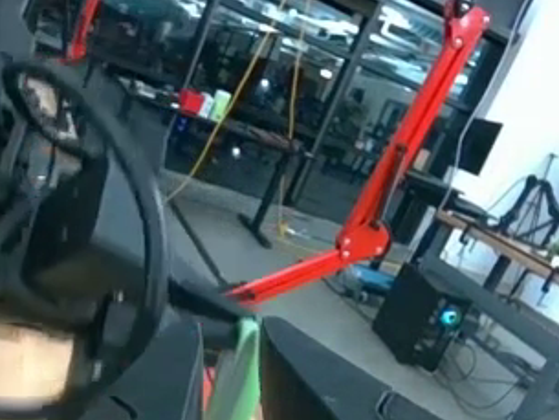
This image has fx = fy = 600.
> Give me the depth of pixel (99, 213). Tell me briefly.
Depth: 0.23 m.
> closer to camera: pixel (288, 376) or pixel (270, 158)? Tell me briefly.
Pixel (288, 376) sits closer.
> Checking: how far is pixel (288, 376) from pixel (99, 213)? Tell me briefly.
Looks like 0.16 m.
